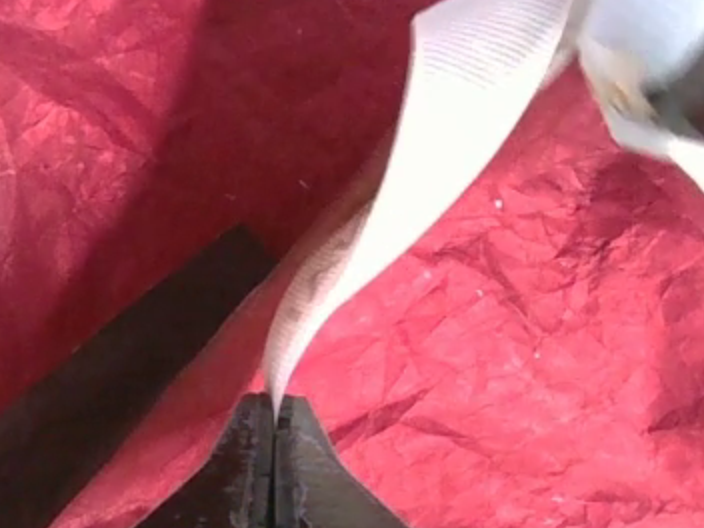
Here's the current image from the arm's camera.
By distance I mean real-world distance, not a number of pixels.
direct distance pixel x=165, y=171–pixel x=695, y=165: 12cm
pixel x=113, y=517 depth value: 14cm
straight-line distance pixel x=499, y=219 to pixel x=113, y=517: 10cm
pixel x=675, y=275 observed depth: 19cm
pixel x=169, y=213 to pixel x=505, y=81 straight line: 7cm
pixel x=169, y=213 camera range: 17cm
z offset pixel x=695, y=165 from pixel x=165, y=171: 4cm
